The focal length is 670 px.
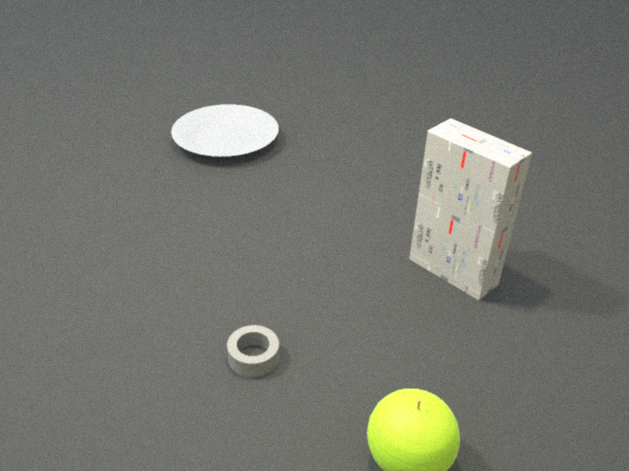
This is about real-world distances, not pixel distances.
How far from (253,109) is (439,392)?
1.865 ft

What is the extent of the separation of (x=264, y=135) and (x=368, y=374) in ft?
1.511

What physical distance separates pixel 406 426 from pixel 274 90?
0.742 metres

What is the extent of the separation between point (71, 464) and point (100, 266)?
0.259 metres

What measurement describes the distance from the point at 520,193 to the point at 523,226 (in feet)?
0.582

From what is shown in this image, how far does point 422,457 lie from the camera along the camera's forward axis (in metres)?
0.516

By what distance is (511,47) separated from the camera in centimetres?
130.4

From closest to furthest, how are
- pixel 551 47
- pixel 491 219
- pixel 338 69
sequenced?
pixel 491 219
pixel 338 69
pixel 551 47

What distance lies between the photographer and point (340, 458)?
0.571 metres

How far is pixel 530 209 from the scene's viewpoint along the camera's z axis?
871 mm

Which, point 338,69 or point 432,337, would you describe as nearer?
point 432,337

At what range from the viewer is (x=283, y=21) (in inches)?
54.95

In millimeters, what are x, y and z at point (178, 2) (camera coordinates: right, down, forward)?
(-305, -523, 1481)

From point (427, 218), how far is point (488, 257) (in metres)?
0.079

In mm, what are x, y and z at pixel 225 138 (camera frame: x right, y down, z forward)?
(-133, -145, 991)

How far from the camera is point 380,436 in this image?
53.0 centimetres

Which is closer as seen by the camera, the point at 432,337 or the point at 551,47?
the point at 432,337

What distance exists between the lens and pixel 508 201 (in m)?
0.664

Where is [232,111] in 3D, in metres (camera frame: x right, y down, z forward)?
(-0.128, -0.194, 1.036)

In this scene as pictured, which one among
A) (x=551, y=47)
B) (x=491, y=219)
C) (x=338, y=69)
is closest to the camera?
(x=491, y=219)

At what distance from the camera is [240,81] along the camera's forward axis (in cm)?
115.9

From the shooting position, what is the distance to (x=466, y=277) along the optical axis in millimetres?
730
